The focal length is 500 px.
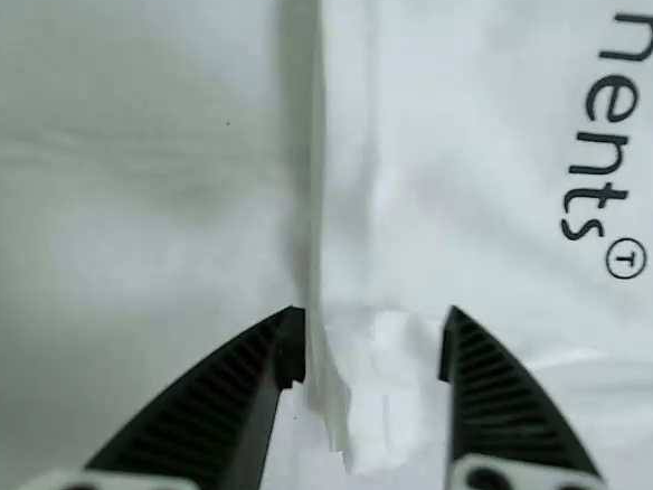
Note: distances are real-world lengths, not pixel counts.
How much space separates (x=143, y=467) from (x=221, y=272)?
0.270ft

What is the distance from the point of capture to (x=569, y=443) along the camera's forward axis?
0.083 m

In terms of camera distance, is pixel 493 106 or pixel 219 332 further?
pixel 219 332

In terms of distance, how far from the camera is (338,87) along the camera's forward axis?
137mm

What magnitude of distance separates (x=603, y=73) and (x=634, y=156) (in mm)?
26

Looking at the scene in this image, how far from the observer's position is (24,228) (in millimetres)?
154

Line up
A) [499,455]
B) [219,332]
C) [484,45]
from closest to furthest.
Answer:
[499,455]
[484,45]
[219,332]

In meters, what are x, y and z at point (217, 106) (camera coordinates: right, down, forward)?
(-0.030, -0.038, 0.140)

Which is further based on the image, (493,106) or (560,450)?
(493,106)

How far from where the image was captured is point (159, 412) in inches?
3.63

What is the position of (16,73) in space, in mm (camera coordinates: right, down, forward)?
(-84, -47, 138)

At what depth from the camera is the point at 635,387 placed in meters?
0.172

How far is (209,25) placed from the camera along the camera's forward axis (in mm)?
133

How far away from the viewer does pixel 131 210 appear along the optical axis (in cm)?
15.2

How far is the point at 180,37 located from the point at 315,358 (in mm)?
104

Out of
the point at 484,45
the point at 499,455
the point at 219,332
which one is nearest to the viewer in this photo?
the point at 499,455

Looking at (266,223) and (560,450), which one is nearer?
(560,450)

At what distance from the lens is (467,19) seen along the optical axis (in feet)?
0.435

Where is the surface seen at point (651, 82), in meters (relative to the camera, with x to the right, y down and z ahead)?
(0.088, -0.044, 0.137)

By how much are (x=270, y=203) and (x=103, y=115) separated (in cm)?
5.2

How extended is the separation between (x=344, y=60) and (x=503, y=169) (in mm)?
54

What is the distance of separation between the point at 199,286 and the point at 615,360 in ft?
0.459

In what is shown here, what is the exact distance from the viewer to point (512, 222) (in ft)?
0.491
